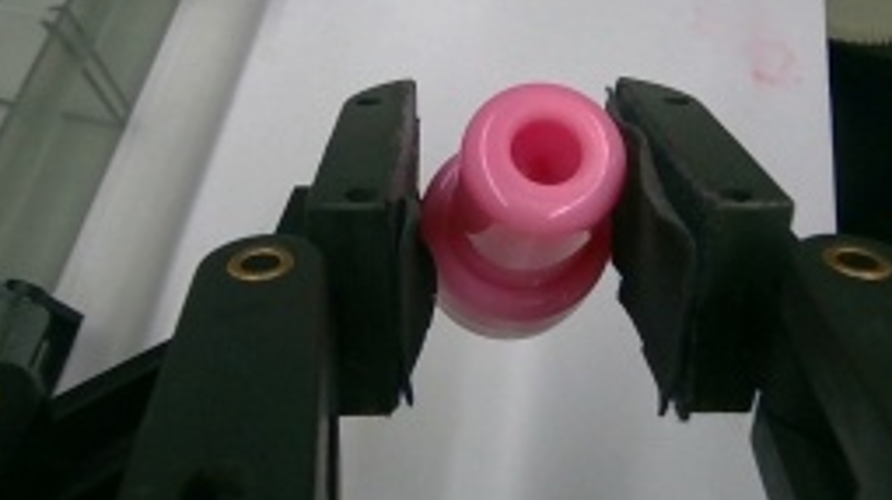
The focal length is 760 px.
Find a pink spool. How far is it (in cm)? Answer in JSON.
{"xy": [522, 194], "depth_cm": 8.9}
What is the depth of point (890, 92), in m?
0.26
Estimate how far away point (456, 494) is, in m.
0.15
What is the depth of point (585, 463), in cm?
15.5
